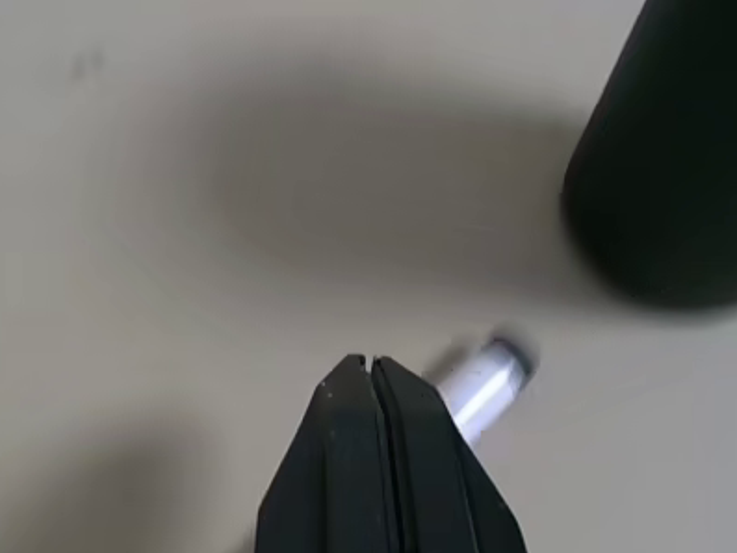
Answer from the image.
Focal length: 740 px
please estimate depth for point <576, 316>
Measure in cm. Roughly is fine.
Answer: 18 centimetres
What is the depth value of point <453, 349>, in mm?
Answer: 172 millimetres
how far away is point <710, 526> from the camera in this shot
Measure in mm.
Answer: 159 millimetres
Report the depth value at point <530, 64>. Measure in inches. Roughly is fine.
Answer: 9 inches
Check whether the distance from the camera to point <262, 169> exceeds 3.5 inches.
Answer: Yes
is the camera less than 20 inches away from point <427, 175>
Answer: Yes
